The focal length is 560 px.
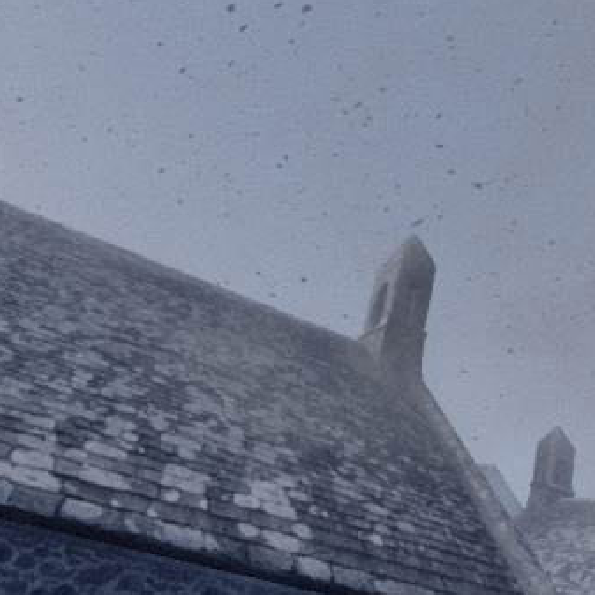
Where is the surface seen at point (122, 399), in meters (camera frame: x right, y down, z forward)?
(-2.72, 1.66, 8.92)

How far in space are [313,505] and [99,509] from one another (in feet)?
10.6

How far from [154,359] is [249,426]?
2.19 meters

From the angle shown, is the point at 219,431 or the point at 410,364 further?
the point at 410,364

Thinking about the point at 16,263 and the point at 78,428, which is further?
the point at 16,263

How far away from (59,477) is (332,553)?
3790 millimetres

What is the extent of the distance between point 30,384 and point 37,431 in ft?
3.48

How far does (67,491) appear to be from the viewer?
22.3 feet

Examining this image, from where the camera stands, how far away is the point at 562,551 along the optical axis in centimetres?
2249

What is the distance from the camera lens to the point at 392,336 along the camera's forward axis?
51.1 feet

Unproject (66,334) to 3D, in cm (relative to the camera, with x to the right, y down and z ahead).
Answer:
(-394, 71, 992)

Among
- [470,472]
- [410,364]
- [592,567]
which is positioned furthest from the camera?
[592,567]

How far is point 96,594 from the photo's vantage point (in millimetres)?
6403

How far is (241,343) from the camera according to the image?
1258cm

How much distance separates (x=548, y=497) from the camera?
27895 millimetres

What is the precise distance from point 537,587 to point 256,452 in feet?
16.9

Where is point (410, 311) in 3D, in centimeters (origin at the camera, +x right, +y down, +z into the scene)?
(335, 51, 1645)

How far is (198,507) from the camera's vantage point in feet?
24.4

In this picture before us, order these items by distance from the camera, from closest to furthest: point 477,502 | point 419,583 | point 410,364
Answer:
point 419,583
point 477,502
point 410,364

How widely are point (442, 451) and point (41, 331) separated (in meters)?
8.35

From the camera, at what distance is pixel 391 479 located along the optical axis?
1014 cm

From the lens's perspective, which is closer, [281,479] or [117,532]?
[117,532]

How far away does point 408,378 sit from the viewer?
15.0 m
